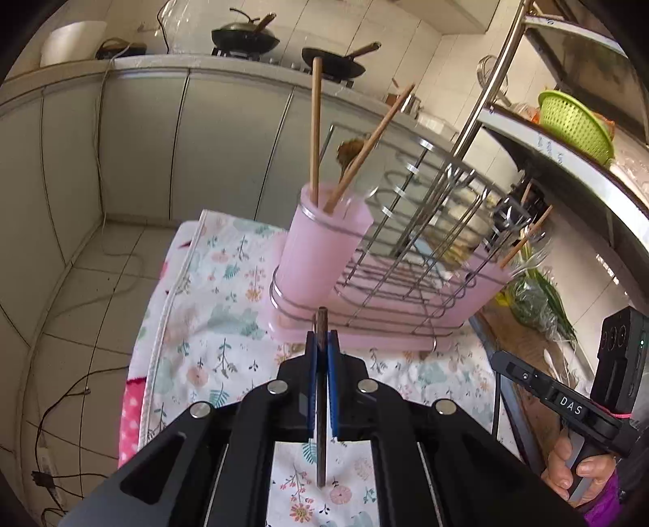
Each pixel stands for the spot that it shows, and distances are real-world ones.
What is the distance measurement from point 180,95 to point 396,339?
38.78 inches

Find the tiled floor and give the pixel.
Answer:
(81, 308)

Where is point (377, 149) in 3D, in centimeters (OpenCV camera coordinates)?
(23.0, -52.9, 93.6)

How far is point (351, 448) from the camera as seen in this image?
0.206 metres

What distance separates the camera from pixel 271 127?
2.600 ft

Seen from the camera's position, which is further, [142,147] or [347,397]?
[142,147]

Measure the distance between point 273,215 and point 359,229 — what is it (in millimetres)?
959

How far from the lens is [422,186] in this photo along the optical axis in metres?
1.099

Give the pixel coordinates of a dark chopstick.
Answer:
[321,389]

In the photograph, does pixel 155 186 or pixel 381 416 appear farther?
pixel 155 186

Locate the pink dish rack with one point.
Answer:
(377, 284)

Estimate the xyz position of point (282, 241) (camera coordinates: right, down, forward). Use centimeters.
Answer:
(-6.0, -5.1, 36.8)

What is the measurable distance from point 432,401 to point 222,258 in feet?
1.108

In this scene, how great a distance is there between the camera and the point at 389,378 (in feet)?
0.920

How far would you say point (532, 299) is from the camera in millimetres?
416

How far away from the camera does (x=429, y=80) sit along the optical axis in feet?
3.497

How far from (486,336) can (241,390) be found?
44.0 cm

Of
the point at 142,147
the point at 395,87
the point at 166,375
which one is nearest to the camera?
the point at 166,375

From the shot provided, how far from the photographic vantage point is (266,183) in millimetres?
959

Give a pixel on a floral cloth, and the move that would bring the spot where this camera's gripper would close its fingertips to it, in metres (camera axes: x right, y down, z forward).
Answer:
(227,292), offset (-0.114, -0.015, 0.156)

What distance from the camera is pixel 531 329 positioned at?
450 mm
